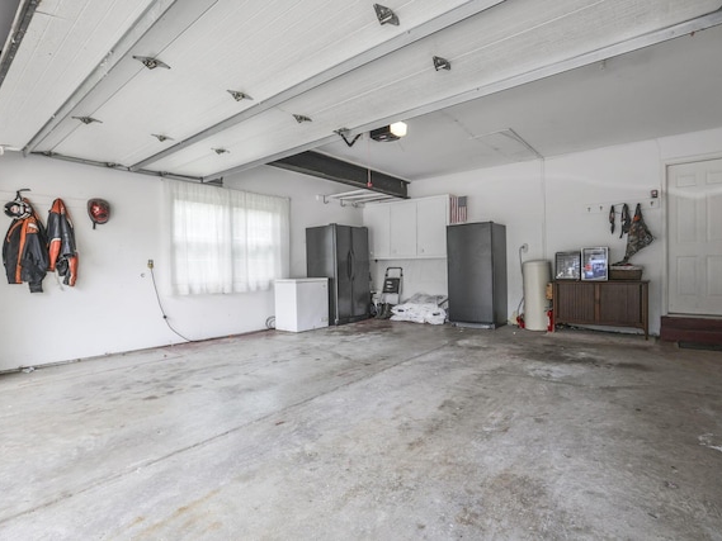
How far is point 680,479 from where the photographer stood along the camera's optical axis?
6.15 ft

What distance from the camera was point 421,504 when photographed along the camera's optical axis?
1742 millimetres

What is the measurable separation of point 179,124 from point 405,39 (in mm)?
2424

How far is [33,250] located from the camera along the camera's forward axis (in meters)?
4.30

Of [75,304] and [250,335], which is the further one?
[250,335]

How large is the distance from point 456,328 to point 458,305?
0.45 metres

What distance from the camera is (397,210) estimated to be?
26.0 feet

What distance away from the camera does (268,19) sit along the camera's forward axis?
2091mm

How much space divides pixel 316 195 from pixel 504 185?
3655 mm

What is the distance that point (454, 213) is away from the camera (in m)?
7.33

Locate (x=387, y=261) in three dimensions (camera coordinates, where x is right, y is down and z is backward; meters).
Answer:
(0.63, -0.20, -8.60)

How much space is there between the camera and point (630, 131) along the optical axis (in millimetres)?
5130

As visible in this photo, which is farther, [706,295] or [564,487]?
[706,295]

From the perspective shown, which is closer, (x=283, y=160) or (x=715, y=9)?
(x=715, y=9)

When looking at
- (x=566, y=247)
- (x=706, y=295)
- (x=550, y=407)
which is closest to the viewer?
(x=550, y=407)

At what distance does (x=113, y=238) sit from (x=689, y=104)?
7.32m

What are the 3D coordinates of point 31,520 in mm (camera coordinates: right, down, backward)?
(-1503, 1141, -1739)

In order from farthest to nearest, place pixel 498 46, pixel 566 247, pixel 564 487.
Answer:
1. pixel 566 247
2. pixel 498 46
3. pixel 564 487

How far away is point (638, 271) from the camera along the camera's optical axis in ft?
17.2

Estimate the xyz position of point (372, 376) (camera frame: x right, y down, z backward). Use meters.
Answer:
(0.12, 1.08, -3.75)

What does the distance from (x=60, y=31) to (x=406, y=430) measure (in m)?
3.17

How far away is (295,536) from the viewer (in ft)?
5.10

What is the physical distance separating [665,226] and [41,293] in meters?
8.36
